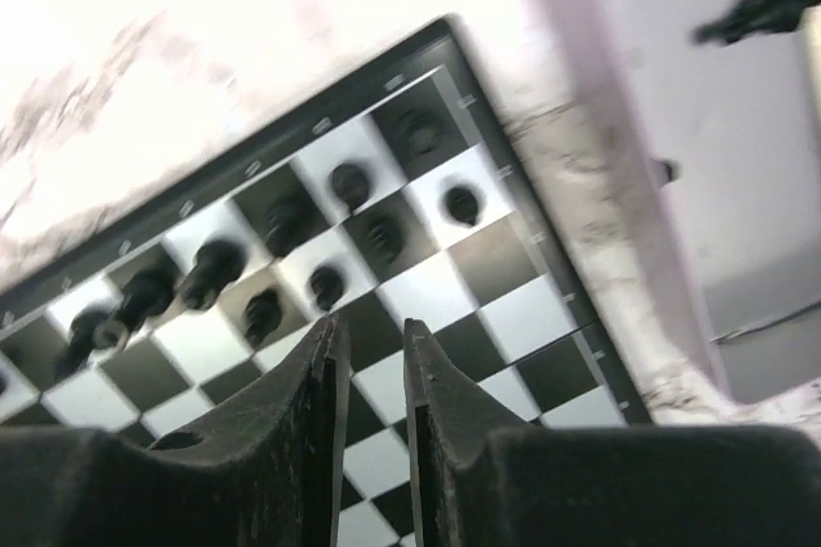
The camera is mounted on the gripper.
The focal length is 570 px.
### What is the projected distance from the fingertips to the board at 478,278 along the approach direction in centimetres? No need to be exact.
About 7 centimetres, forward only.

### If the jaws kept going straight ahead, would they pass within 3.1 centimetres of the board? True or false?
false

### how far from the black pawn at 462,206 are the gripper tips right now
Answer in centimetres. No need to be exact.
About 9 centimetres.

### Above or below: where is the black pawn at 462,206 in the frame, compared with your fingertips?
In the frame, the black pawn at 462,206 is above the fingertips.

